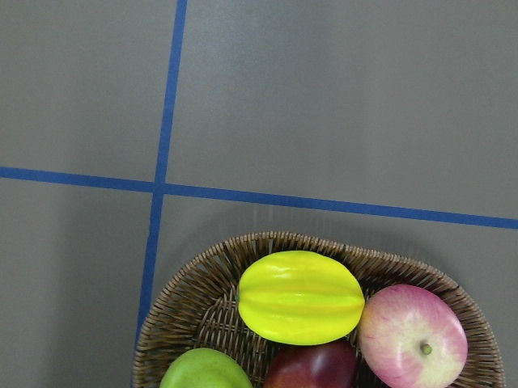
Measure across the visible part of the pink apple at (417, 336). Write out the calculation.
Physical size ≈ 8.0 cm
Endpoints: (359, 336), (465, 336)
Apparent size = 465 - 359 = 106 px
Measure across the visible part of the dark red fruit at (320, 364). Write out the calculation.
Physical size ≈ 6.8 cm
Endpoints: (272, 364), (356, 364)
Apparent size = 356 - 272 = 84 px
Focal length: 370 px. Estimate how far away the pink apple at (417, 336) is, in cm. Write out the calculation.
Distance = focal length · physical size / apparent size = 370 · 8.0 / 106 = 27.9 cm
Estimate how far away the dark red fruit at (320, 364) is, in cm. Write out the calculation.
Distance = focal length · physical size / apparent size = 370 · 6.8 / 84 = 30.0 cm
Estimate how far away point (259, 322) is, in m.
0.287
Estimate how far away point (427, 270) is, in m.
0.318
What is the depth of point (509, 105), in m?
0.390
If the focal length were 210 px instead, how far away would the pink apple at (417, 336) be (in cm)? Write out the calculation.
Distance = focal length · physical size / apparent size = 210 · 8.0 / 106 = 15.8 cm
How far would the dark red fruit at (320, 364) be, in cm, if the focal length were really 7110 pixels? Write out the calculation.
Distance = focal length · physical size / apparent size = 7110 · 6.8 / 84 = 575.6 cm
